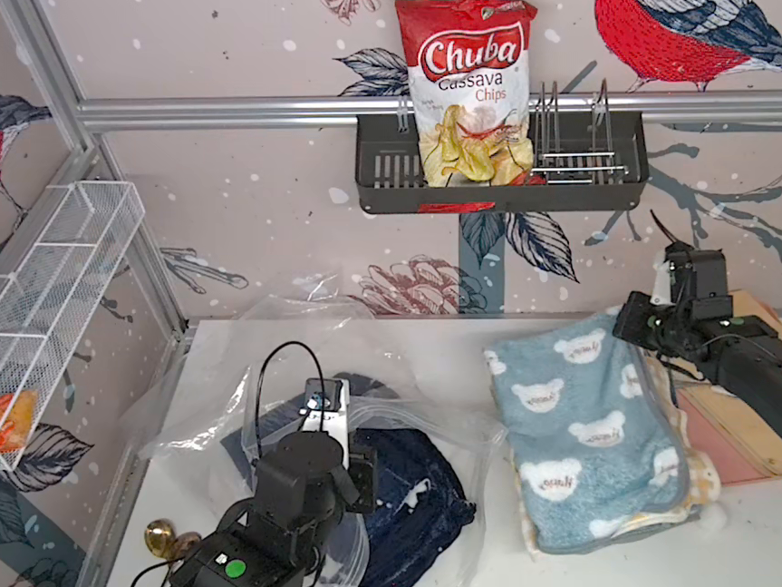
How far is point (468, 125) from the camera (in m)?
0.848
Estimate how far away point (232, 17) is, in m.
0.888
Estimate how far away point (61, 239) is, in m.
0.890
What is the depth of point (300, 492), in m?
0.540
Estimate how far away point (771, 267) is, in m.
1.226
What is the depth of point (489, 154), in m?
0.891
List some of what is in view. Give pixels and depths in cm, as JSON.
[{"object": "gold spoon", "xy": [155, 533], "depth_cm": 94.2}, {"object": "red cassava chips bag", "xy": [466, 54], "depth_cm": 83.1}, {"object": "orange item in basket", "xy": [7, 422], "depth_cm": 67.3}]
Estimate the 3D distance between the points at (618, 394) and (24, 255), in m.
0.783
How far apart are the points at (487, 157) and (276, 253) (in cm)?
46.9
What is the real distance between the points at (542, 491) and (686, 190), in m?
0.602
